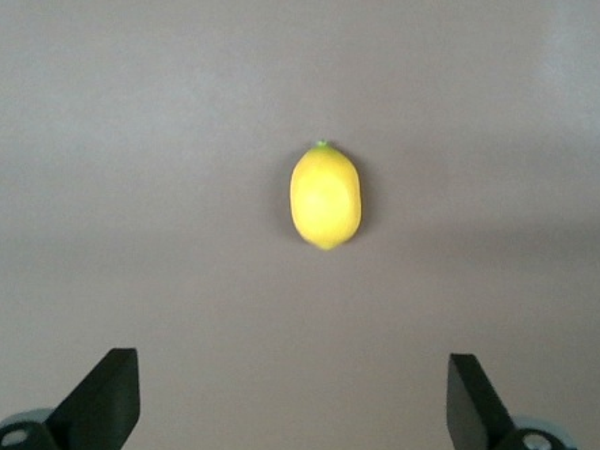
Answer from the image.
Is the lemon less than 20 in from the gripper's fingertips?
Yes
